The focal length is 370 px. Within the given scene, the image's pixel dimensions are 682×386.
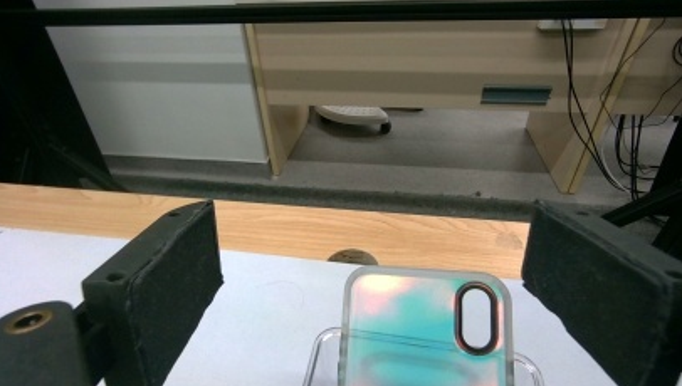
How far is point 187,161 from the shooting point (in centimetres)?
161.4

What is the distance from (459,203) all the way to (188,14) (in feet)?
3.575

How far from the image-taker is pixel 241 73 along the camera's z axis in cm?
132.9

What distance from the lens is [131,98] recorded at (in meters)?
1.475

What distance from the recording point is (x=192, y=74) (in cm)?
136.8

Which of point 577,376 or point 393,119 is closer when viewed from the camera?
point 577,376

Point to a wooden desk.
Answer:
(422, 69)

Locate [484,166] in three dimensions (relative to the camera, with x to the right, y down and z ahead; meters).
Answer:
(0.629, -0.114, 1.598)

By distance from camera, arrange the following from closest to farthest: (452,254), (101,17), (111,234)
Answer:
1. (452,254)
2. (111,234)
3. (101,17)

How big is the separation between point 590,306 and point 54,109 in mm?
1668

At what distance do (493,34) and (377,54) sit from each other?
1.197ft

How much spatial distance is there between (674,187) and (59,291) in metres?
1.342

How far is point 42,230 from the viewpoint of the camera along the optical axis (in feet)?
1.298

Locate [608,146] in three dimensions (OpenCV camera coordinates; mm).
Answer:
(1017, -175, 1377)

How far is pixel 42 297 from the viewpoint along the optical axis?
29.5cm

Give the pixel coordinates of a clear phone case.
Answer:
[425, 338]

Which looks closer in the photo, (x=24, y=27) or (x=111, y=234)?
(x=111, y=234)

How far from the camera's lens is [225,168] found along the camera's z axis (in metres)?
1.600

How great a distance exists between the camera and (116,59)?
138.7 centimetres
